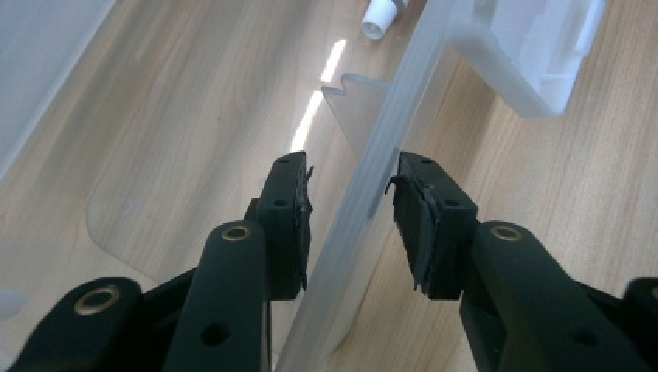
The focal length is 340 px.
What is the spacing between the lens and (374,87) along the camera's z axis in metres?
0.177

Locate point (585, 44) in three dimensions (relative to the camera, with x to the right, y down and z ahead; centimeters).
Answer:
(8.0, -4.5, 10.5)

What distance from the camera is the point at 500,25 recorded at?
3.33 inches

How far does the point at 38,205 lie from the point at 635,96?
13.23 inches

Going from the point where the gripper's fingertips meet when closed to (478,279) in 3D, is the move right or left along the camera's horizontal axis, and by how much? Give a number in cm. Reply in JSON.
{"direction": "right", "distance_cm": 2.2}

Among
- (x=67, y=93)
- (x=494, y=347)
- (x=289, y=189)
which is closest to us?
(x=494, y=347)

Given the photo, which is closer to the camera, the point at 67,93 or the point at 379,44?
the point at 379,44

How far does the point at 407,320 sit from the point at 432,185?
0.088 meters

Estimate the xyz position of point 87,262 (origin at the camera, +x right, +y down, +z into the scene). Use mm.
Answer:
(-143, 45, 197)

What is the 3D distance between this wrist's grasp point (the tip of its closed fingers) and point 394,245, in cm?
5.6

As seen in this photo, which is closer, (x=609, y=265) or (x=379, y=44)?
(x=609, y=265)

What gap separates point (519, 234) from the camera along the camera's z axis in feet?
0.237

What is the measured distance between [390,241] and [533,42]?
0.096 metres

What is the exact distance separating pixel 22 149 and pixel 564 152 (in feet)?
1.069

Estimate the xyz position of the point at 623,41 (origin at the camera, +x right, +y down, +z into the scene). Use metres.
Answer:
(0.137, -0.068, 0.156)

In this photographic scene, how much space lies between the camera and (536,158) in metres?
0.152

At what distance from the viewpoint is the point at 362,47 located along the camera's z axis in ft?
0.617

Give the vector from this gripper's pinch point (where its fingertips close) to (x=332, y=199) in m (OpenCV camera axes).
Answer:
(-0.008, 0.005, 0.058)

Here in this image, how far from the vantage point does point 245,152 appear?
18.8cm

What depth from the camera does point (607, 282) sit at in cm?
13.5

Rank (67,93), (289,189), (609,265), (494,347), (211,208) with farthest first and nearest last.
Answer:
(67,93) → (211,208) → (609,265) → (289,189) → (494,347)

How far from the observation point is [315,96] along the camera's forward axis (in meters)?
0.187

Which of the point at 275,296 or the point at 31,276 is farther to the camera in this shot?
the point at 31,276

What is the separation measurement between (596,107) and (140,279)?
0.244 meters

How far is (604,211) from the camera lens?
14.1 cm

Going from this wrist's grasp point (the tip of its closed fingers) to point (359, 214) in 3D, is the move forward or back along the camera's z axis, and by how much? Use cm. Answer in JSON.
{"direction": "back", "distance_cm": 3.0}
